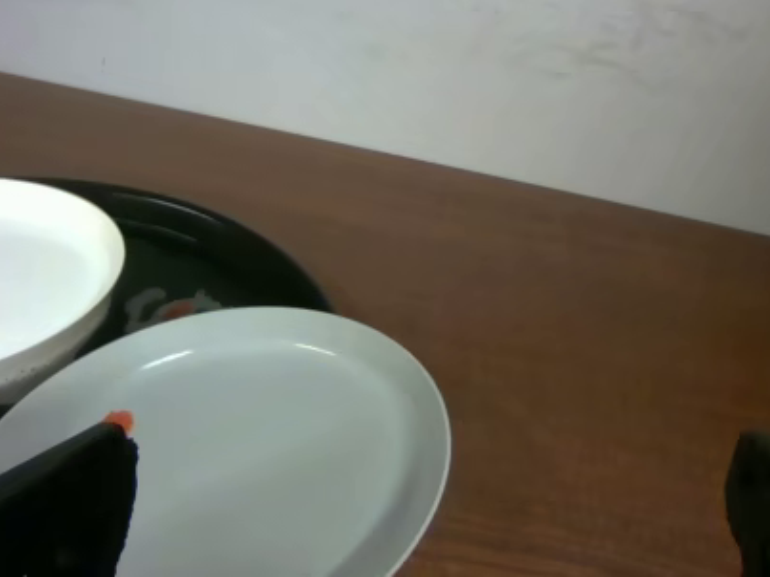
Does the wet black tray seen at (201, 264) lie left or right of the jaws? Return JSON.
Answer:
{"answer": "left"}
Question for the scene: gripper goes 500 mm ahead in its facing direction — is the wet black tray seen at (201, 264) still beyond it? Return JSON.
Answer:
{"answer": false}
